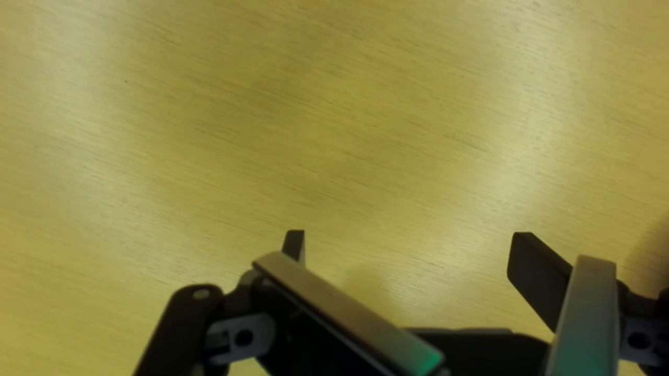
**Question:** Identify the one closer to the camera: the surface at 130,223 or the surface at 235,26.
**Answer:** The surface at 235,26, I think.

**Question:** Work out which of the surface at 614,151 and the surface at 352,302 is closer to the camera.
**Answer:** It's the surface at 352,302.

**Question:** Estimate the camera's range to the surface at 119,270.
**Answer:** I'd estimate 39.3 centimetres.

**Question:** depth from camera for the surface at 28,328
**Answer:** Its depth is about 41.8 centimetres.

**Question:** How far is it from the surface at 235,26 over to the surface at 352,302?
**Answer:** 28.6 centimetres or so.

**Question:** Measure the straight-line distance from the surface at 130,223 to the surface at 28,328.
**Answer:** The distance is about 18.4 centimetres.

